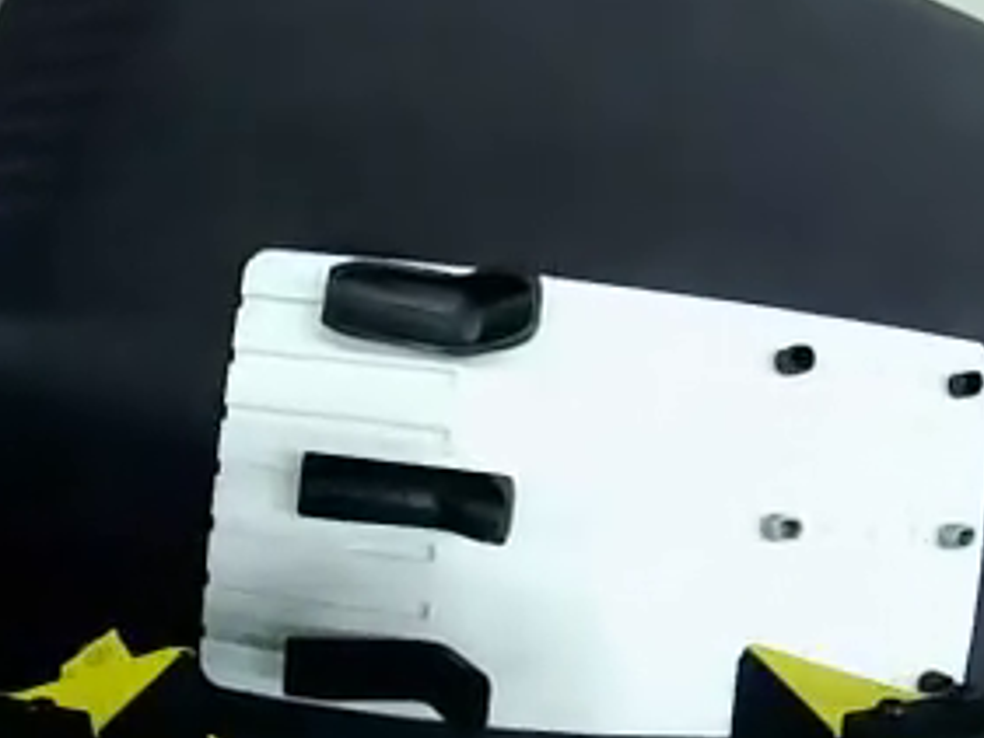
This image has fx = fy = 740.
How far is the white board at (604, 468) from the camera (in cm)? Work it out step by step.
Physical size ≈ 15.6 cm
Endpoints: (574, 731), (626, 290)
Size in pixels = sqrt((626 - 574)^2 + (731 - 290)^2) = 444 px
Distance from the camera = focal length * physical size / size in pixels = 740 * 15.6 / 444 = 26.0 cm
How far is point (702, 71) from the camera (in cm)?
27.2
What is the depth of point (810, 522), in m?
0.248
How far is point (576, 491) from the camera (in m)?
0.248
